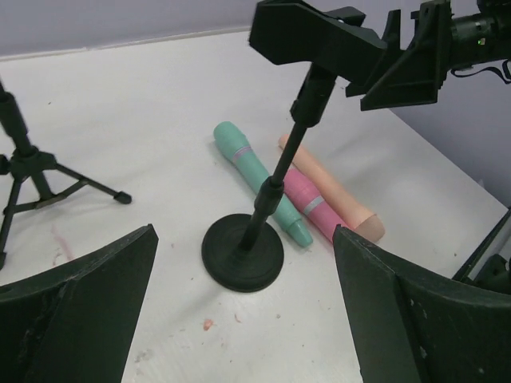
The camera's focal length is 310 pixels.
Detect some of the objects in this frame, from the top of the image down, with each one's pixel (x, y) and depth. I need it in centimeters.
1. green bottle: [230, 140], 48.4 cm
2. black tripod: [26, 161], 31.0 cm
3. pink bottle: [302, 192], 45.8 cm
4. beige cylinder: [358, 218], 45.1 cm
5. black tripod: [241, 252], 39.9 cm
6. black stand: [243, 253], 39.9 cm

